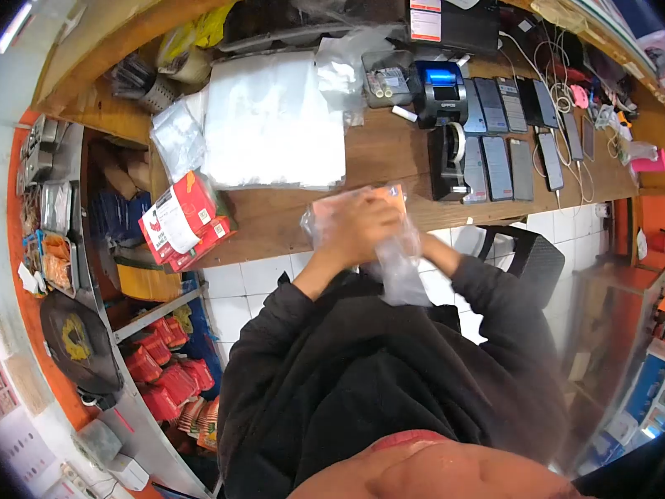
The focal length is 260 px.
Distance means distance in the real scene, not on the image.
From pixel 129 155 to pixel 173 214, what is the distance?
103.6cm

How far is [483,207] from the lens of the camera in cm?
54.1

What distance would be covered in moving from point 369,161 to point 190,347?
1467mm

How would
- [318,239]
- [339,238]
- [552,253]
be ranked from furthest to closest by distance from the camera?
[552,253], [318,239], [339,238]

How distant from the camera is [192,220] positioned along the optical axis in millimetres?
431

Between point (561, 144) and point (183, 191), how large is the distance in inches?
40.24

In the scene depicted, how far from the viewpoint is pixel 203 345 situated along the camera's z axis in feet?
4.42

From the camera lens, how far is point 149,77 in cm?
37.6

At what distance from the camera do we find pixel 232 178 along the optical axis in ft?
1.75

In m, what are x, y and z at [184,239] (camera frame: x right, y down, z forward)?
(-0.285, -0.017, 0.436)

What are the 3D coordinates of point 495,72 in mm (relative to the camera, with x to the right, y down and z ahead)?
(454, -494, 476)

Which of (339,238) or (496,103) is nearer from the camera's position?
(339,238)

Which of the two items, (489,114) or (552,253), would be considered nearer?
(489,114)

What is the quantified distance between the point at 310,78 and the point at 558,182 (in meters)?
0.73

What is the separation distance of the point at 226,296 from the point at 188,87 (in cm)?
130.1

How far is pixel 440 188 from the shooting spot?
0.53 m

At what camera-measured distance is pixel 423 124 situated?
494mm

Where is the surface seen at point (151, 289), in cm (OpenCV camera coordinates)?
(-96.8, 22.1, 111.3)

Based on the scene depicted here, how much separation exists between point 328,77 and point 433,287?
55.0 cm

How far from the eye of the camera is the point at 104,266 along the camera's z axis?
113.7 cm

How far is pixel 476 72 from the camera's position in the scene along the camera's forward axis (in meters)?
0.48

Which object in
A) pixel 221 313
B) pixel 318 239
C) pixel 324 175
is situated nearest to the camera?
pixel 318 239

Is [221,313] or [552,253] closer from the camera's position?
[552,253]
